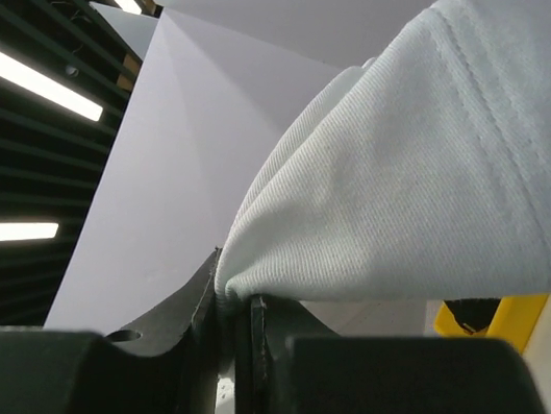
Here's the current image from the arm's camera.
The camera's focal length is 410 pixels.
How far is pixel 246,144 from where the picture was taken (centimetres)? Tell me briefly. From the viewpoint of this photo, pixel 246,144 is 101.7cm away.
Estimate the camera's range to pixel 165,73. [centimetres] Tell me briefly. Pixel 165,73 appears at a camera distance of 105.1cm.
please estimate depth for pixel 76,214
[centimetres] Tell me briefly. From the lens, pixel 76,214 is about 316.6cm away.
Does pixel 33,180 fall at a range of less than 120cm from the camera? No
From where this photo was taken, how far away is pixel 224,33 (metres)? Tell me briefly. Pixel 224,33 sits 1.028m from the camera.
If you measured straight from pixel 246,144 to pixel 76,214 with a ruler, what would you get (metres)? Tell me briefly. From pixel 246,144 to pixel 76,214 it is 2.635m.
